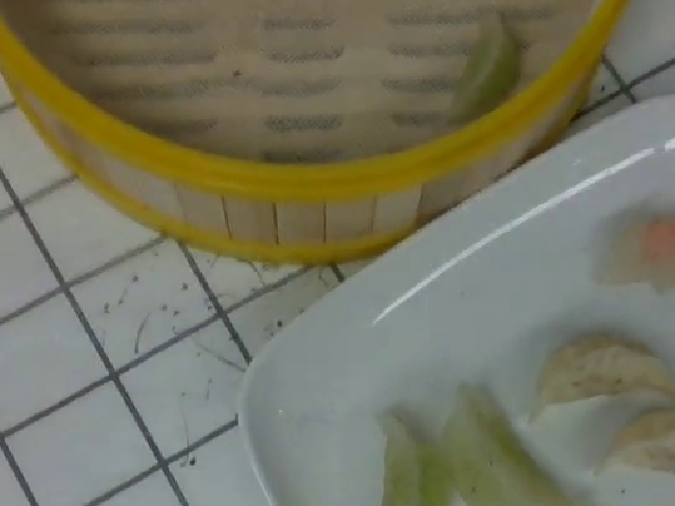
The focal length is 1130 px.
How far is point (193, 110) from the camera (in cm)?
41.7
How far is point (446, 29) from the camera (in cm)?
42.8
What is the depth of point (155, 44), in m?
0.423
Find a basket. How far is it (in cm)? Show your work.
Position in the image: (202, 30)
Edges: (5, 76), (590, 76)
Span in pixels = 590 - 5 = 585 px
Physical span ~ 20.1 cm
Depth = focal length * physical span / span in pixels = 1130 * 20.1 / 585 = 38.8 cm
